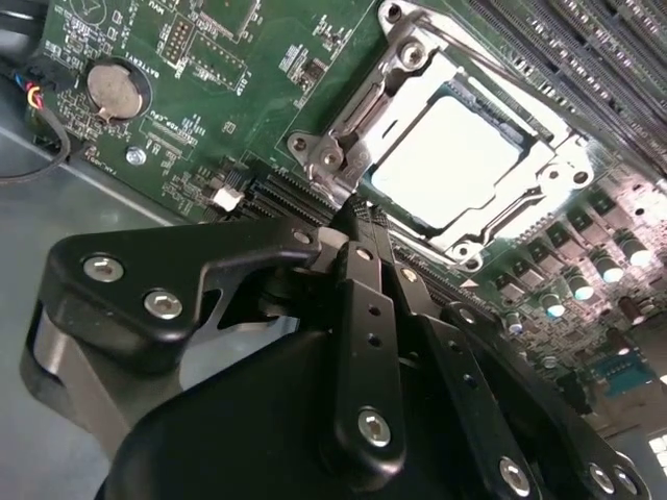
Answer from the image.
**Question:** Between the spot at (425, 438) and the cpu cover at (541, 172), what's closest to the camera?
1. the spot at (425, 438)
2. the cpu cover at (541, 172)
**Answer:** 1. the spot at (425, 438)

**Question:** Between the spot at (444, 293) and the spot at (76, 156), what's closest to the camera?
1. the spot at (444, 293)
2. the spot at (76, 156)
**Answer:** 2. the spot at (76, 156)

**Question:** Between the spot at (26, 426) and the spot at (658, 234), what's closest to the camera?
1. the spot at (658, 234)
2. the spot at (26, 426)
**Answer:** 2. the spot at (26, 426)

